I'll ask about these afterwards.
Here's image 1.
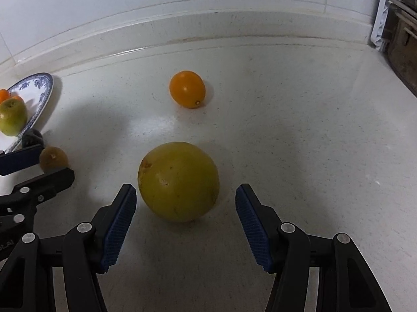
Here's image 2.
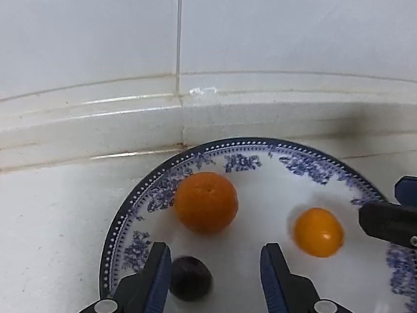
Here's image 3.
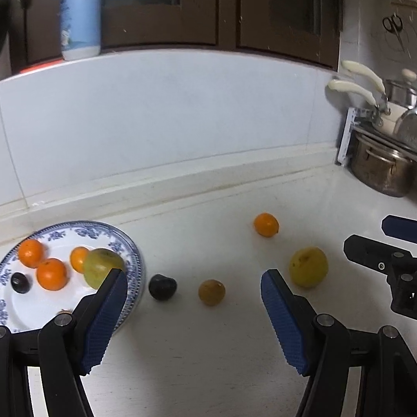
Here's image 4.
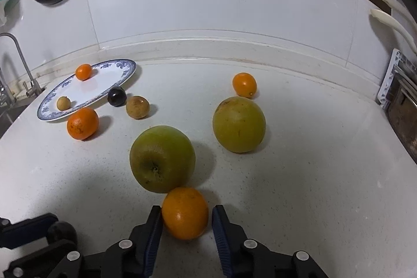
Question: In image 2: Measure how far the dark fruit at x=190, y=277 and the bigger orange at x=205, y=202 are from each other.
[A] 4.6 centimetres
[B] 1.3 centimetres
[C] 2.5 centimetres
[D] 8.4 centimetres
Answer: [A]

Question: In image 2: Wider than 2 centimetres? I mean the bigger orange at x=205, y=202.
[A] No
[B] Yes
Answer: [B]

